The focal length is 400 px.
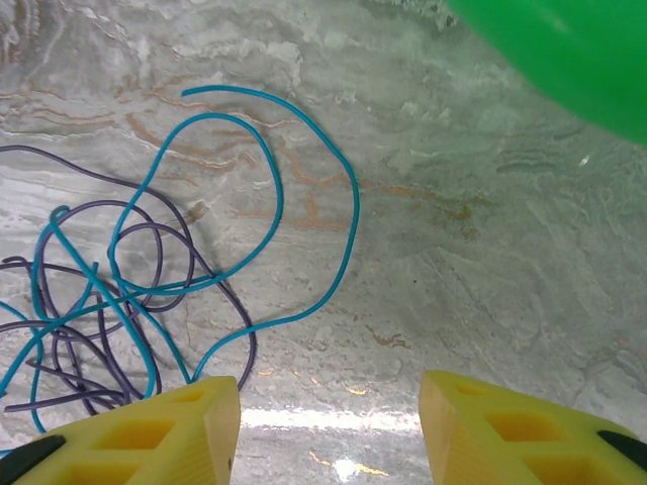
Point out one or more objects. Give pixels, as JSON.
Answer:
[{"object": "blue-teal strand", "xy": [280, 201]}]

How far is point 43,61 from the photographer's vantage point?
169 millimetres

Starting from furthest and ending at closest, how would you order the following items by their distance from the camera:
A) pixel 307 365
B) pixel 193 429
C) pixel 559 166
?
pixel 307 365 > pixel 559 166 > pixel 193 429

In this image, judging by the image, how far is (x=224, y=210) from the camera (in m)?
0.149

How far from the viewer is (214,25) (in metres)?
0.149

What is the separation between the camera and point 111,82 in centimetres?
16.1

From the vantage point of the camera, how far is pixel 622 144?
0.385ft

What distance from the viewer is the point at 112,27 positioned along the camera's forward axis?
0.160 m

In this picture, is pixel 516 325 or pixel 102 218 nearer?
pixel 516 325

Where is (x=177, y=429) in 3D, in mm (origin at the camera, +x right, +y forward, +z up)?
(-25, 66, -32)

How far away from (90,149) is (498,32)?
160 mm

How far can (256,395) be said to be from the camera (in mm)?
147

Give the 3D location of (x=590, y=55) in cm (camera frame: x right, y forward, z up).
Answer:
(7.8, 11.4, 5.5)

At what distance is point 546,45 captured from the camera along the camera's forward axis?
118mm

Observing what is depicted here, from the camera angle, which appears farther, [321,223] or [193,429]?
[321,223]

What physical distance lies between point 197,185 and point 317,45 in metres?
0.068

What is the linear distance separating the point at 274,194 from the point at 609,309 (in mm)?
114

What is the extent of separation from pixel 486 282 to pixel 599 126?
0.190ft
